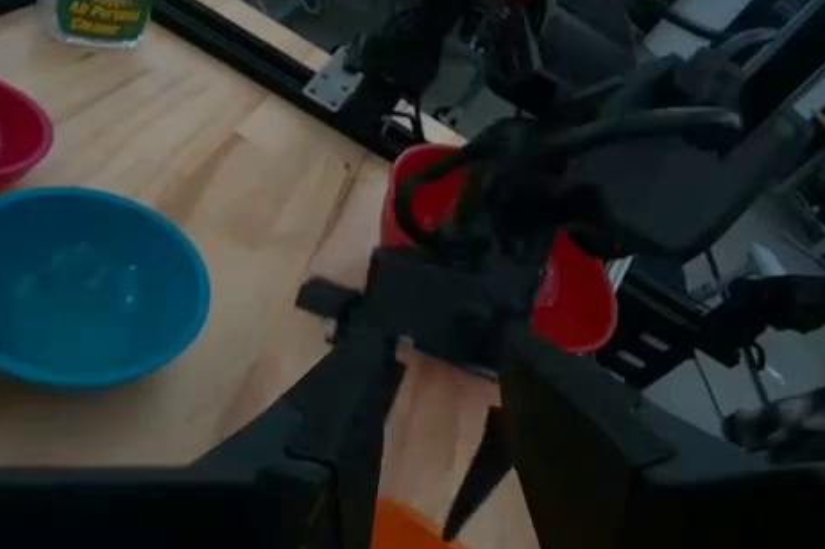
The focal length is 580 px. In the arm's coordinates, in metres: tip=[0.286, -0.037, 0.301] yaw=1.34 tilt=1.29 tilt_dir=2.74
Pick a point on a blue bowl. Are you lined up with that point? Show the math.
Blue bowl: pixel (65, 285)
Spot straight below the gripper: below the picture
Offset right in the picture ≈ -0.119 m
Offset up in the picture ≈ 0.226 m
Picture right, in the arm's axes = (cos(yaw), sin(yaw)) = (cos(1.34), sin(1.34)) = (0.229, 0.973)
Picture up, in the arm's axes = (-sin(yaw), cos(yaw)) = (-0.973, 0.229)
Move = offset right × picture right + offset up × picture up = -0.119 × (0.229, 0.973) + 0.226 × (-0.973, 0.229) = (-0.247, -0.064) m
Target = tip + move = (0.286, -0.037) + (-0.247, -0.064) = (0.039, -0.101) m
Length of the move = √((-0.247)² + (-0.064)²) = 0.255 m
Lined up (within 0.02 m)? 0.255 ≥ 0.02, so no
